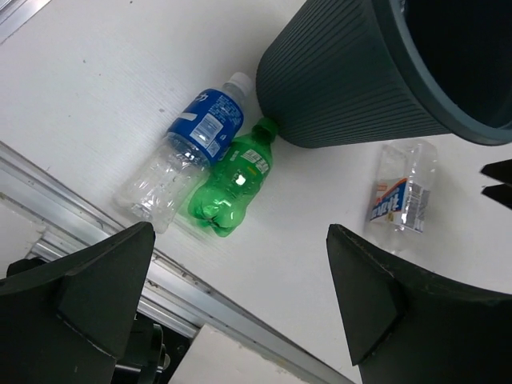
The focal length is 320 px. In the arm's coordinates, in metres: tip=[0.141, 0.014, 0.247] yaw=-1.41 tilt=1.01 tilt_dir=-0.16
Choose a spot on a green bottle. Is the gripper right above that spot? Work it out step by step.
Green bottle: pixel (219, 203)
Spot straight below the gripper: (161, 219)
Gap right in the picture ≈ 0.057 m
Gap up in the picture ≈ 0.016 m
Picture right, in the arm's axes = (cos(yaw), sin(yaw)) = (cos(-1.41), sin(-1.41)) = (0.160, -0.987)
Picture up, in the arm's axes = (-sin(yaw), cos(yaw)) = (0.987, 0.160)
Move = gap right × picture right + gap up × picture up = 0.057 × (0.160, -0.987) + 0.016 × (0.987, 0.160) = (0.025, -0.054) m
Target = tip + move = (0.141, 0.014) + (0.025, -0.054) = (0.166, -0.040) m
Distance to move = √(0.025² + (-0.054)²) = 0.060 m
Lined up (within 0.02 m)? 0.060 ≥ 0.02, so no
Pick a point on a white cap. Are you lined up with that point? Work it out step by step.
White cap: pixel (238, 79)
Spot straight below the gripper: (161, 219)
Gap right in the picture ≈ 0.085 m
Gap up in the picture ≈ 0.162 m
Picture right, in the arm's axes = (cos(yaw), sin(yaw)) = (cos(-1.41), sin(-1.41)) = (0.160, -0.987)
Picture up, in the arm's axes = (-sin(yaw), cos(yaw)) = (0.987, 0.160)
Move = gap right × picture right + gap up × picture up = 0.085 × (0.160, -0.987) + 0.162 × (0.987, 0.160) = (0.173, -0.058) m
Target = tip + move = (0.141, 0.014) + (0.173, -0.058) = (0.314, -0.044) m
Distance to move = √(0.173² + (-0.058)²) = 0.182 m
Lined up (within 0.02 m)? 0.182 ≥ 0.02, so no
